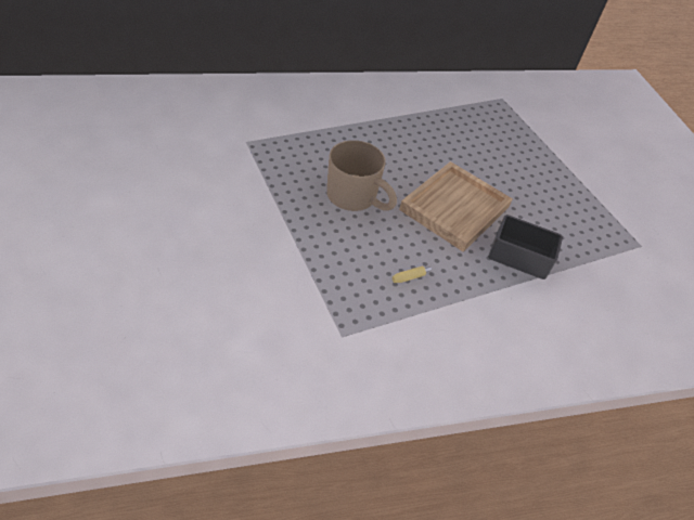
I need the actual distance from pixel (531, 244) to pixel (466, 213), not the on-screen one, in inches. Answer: 3.7
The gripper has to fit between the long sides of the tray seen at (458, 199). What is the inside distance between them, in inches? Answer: 3.5
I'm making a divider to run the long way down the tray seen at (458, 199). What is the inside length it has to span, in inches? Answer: 4.0
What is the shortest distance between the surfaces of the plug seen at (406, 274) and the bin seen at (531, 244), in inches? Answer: 3.4
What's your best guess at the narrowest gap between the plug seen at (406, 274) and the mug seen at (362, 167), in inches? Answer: 3.4
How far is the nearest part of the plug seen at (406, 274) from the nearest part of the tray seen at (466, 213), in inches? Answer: 2.3
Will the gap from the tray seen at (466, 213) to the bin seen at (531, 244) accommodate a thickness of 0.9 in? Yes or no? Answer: No.
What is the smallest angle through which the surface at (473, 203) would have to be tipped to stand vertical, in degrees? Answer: 90
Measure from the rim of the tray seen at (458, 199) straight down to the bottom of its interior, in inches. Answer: 0.4
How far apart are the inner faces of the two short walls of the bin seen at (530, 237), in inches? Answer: 2.8
